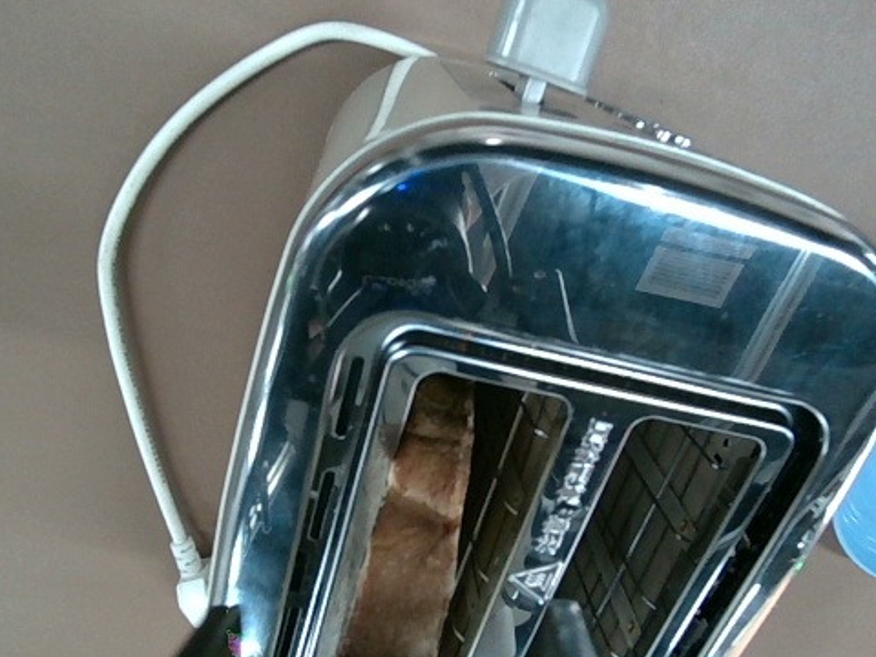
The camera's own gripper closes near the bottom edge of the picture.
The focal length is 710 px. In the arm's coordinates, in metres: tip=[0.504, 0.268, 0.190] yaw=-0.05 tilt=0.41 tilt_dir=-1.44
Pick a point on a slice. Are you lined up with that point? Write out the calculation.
Slice: at (400, 597)
Where the gripper would land: (397, 633)
Offset right in the image ≈ 0.002 m
Offset up in the image ≈ 0.027 m
Image right, in the arm's axes = (cos(yaw), sin(yaw)) = (cos(-0.05), sin(-0.05)) = (0.999, -0.050)
Image up, in the arm's axes = (-sin(yaw), cos(yaw)) = (0.050, 0.999)
Move = offset right × image right + offset up × image up = 0.002 × (0.999, -0.050) + 0.027 × (0.050, 0.999) = (0.003, 0.027) m
Goal = tip + move = (0.504, 0.268) + (0.003, 0.027) = (0.507, 0.295) m
Length of the move = √(0.003² + 0.027²) = 0.027 m
Lined up (within 0.02 m)? 0.027 ≥ 0.02, so no
